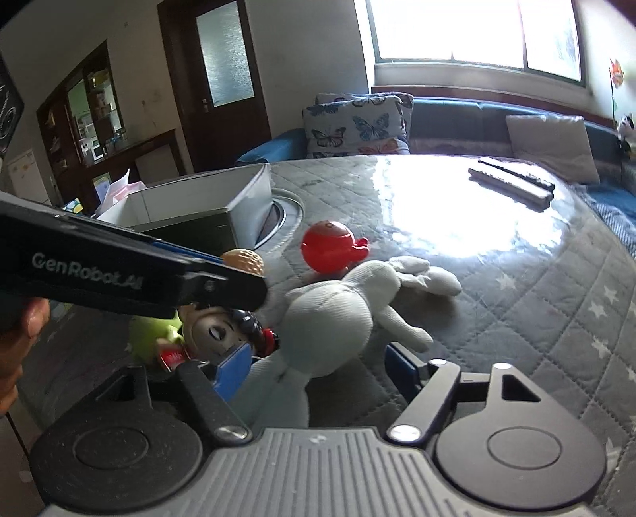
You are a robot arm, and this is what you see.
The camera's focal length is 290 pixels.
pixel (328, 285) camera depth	18 centimetres
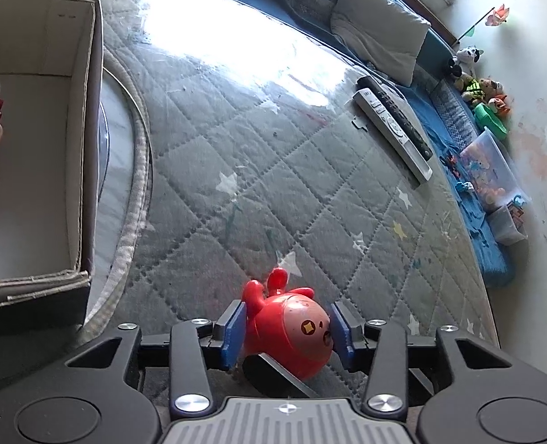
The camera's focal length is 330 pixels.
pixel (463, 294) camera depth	36 centimetres
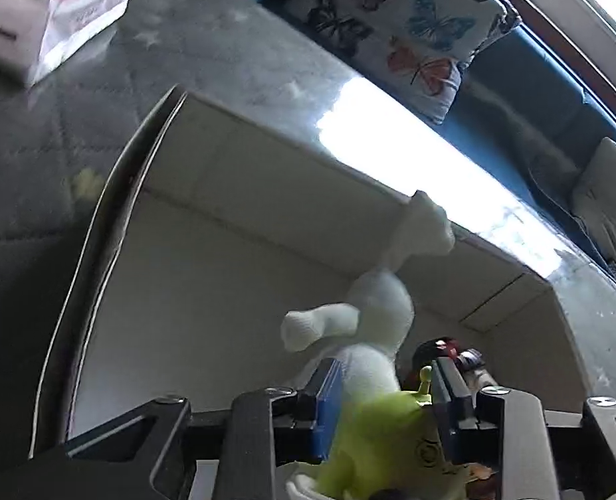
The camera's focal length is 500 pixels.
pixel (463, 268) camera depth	30 centimetres
